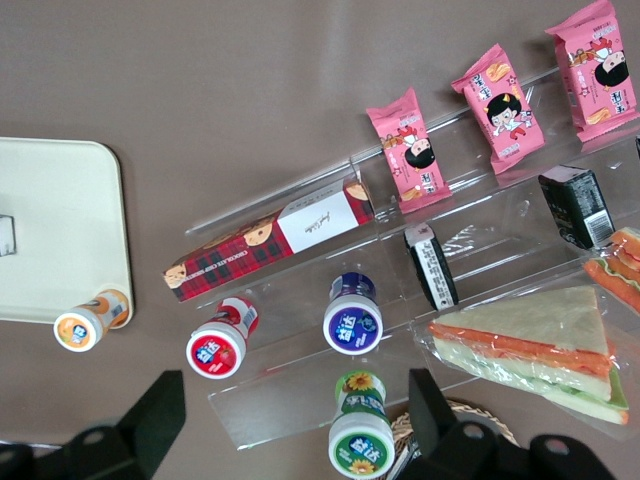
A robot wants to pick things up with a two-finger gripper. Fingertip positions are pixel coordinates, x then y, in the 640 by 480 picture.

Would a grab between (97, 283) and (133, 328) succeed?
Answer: No

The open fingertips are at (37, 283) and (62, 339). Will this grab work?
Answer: No

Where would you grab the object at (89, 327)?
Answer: [[73, 298], [111, 342]]

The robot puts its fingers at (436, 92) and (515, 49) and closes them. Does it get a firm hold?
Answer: No

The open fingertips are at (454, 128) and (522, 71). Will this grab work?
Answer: Yes

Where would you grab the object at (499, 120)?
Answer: [[462, 139], [526, 84]]

